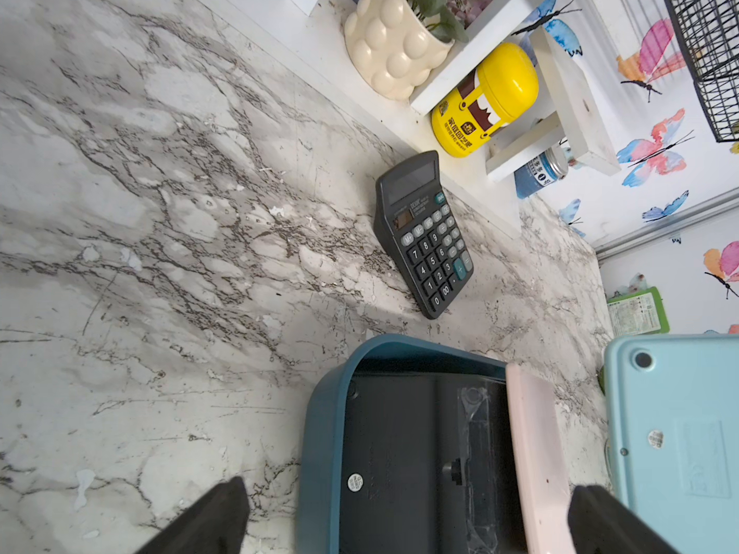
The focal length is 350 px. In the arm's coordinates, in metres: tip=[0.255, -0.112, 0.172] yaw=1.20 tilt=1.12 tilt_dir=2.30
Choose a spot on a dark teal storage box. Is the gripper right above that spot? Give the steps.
Dark teal storage box: at (389, 351)
Spot straight below the gripper: (213, 494)
Offset right in the picture ≈ 0.079 m
Offset up in the picture ≈ 0.083 m
Picture right, in the arm's axes = (cos(yaw), sin(yaw)) = (cos(1.20), sin(1.20)) = (0.362, 0.932)
Picture up, in the arm's axes = (-sin(yaw), cos(yaw)) = (-0.932, 0.362)
Move = offset right × picture right + offset up × picture up = 0.079 × (0.362, 0.932) + 0.083 × (-0.932, 0.362) = (-0.049, 0.104) m
New position = tip + move = (0.255, -0.112) + (-0.049, 0.104) = (0.206, -0.008) m
Distance to move = √((-0.049)² + 0.104²) = 0.115 m
Lined up (within 0.02 m)? 0.115 ≥ 0.02, so no
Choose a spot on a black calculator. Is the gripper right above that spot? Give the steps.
Black calculator: at (417, 229)
Spot straight below the gripper: (213, 494)
Offset right in the picture ≈ 0.133 m
Offset up in the picture ≈ 0.223 m
Picture right, in the arm's axes = (cos(yaw), sin(yaw)) = (cos(1.20), sin(1.20)) = (0.362, 0.932)
Picture up, in the arm's axes = (-sin(yaw), cos(yaw)) = (-0.932, 0.362)
Move = offset right × picture right + offset up × picture up = 0.133 × (0.362, 0.932) + 0.223 × (-0.932, 0.362) = (-0.160, 0.205) m
New position = tip + move = (0.255, -0.112) + (-0.160, 0.205) = (0.095, 0.093) m
Distance to move = √((-0.160)² + 0.205²) = 0.260 m
Lined up (within 0.02 m)? 0.260 ≥ 0.02, so no
